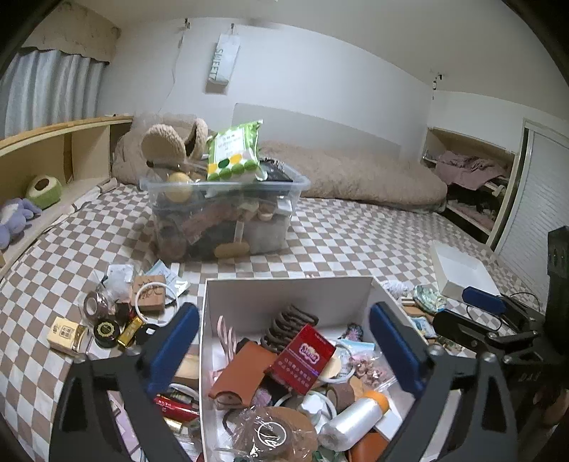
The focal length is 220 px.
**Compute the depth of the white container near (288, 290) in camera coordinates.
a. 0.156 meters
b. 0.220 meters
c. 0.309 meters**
c.

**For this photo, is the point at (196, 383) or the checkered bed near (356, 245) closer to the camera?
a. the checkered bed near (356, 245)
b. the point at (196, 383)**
b.

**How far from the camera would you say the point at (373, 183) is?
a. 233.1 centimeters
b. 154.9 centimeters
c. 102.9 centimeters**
c.

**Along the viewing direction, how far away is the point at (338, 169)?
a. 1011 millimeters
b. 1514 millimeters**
a.

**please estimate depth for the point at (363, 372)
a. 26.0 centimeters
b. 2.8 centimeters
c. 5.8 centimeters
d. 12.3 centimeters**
a.

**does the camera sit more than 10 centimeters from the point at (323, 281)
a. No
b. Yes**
b.

